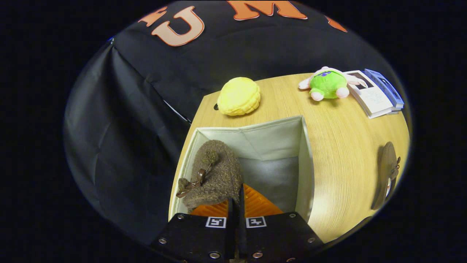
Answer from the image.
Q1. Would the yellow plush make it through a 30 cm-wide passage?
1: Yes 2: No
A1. 1

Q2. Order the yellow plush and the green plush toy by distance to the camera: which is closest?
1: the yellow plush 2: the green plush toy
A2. 2

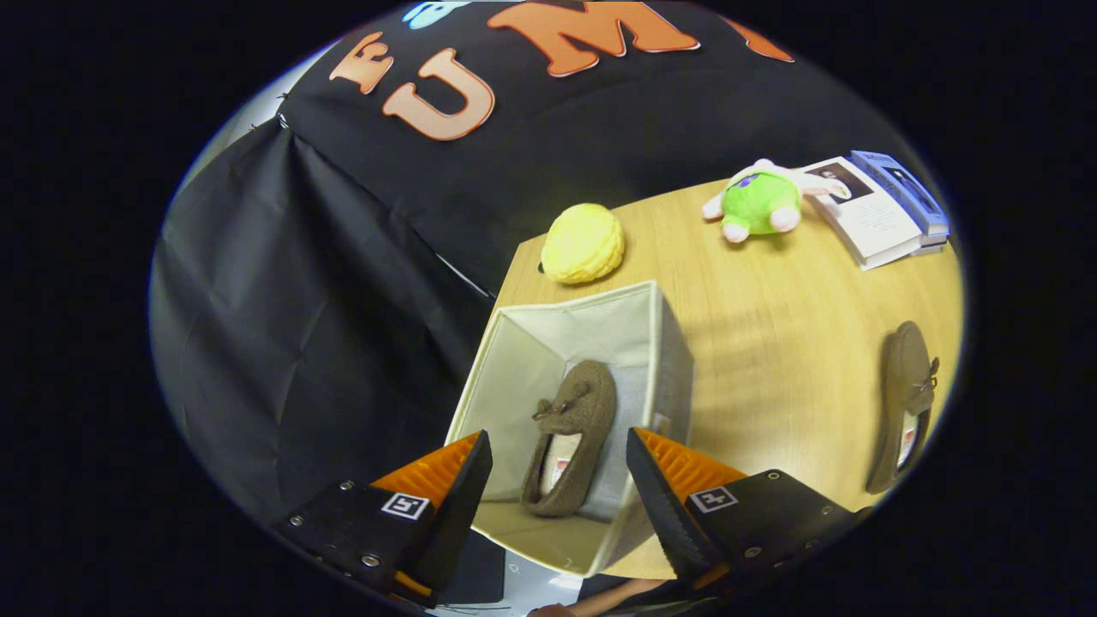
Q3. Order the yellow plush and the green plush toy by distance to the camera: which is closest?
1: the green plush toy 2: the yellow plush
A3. 1

